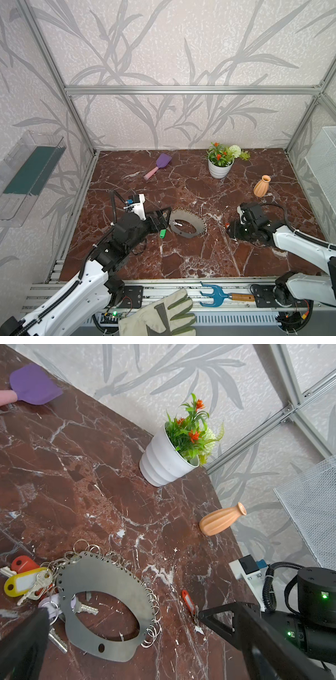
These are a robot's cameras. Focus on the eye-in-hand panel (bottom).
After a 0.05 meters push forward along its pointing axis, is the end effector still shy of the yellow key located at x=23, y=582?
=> yes
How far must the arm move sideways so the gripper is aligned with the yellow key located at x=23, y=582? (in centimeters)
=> 13 left
